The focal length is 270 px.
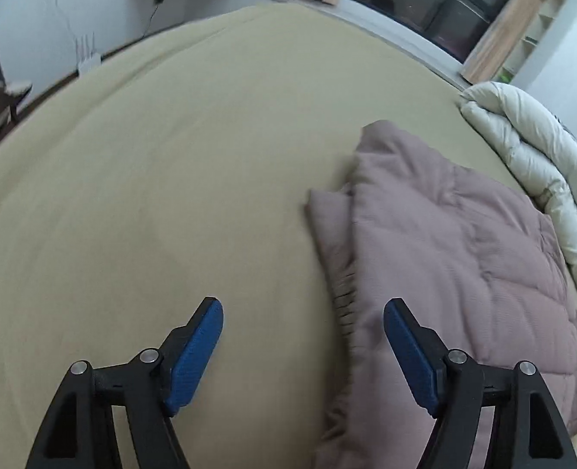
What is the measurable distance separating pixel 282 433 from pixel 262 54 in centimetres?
35.6

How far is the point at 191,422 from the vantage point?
8.0 cm

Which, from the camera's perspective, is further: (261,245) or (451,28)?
(451,28)

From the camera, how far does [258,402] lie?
0.295ft

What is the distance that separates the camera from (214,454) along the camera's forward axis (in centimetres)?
7.4

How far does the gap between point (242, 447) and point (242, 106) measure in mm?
215

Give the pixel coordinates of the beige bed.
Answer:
[160,179]

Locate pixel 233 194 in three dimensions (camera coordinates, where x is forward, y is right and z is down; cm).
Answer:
(14.0, -2.9, -2.1)

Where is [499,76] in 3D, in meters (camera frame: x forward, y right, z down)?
(1.662, 2.053, -1.598)

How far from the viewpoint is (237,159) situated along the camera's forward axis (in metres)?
0.156

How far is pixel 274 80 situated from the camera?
234mm

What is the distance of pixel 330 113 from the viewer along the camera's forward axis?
0.742ft

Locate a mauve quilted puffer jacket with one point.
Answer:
(449, 265)

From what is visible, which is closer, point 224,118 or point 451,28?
point 224,118

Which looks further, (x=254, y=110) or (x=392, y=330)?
(x=254, y=110)

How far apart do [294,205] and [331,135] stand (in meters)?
0.088

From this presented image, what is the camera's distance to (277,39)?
33.1 centimetres

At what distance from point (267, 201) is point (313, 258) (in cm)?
3.9

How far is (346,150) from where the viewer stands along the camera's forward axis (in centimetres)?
19.8
